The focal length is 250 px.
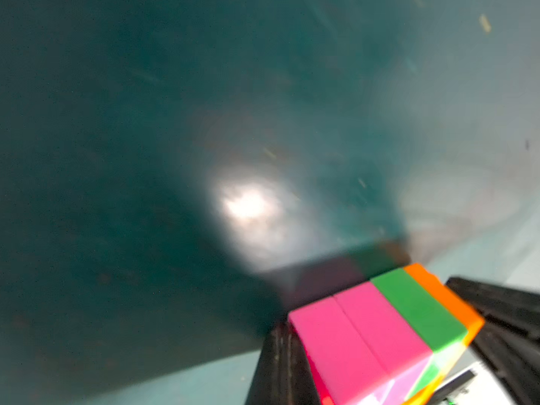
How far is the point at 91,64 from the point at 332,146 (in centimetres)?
5.0

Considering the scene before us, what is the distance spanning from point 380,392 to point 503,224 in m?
0.126

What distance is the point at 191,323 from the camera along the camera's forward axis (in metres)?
0.074

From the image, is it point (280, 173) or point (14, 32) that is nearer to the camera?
point (14, 32)

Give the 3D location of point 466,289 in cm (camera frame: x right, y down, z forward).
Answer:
(8.9, 3.7, 10.9)

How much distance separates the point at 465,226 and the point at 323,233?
89mm

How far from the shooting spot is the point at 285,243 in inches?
2.93

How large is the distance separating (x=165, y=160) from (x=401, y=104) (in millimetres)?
60

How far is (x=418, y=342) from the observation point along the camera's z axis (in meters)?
0.084

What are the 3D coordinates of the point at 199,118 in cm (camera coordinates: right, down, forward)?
(-1.3, -1.5, 4.9)

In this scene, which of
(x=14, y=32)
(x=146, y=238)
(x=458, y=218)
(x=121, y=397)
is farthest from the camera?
(x=458, y=218)

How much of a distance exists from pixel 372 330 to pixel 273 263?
4.4 cm

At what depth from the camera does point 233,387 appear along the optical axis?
0.332 ft

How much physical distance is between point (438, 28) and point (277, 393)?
0.310ft

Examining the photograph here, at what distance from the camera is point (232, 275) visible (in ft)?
0.236

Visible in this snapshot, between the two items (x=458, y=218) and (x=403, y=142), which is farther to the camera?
(x=458, y=218)

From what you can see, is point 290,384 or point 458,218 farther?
point 458,218

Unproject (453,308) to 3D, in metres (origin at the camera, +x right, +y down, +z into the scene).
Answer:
(0.071, 0.038, 0.094)

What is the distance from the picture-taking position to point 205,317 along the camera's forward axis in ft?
0.248

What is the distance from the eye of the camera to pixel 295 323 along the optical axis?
88mm

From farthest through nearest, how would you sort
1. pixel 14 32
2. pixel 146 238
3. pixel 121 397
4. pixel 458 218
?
1. pixel 458 218
2. pixel 121 397
3. pixel 146 238
4. pixel 14 32

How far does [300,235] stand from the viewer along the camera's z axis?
0.247ft

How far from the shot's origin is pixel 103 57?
0.040 metres
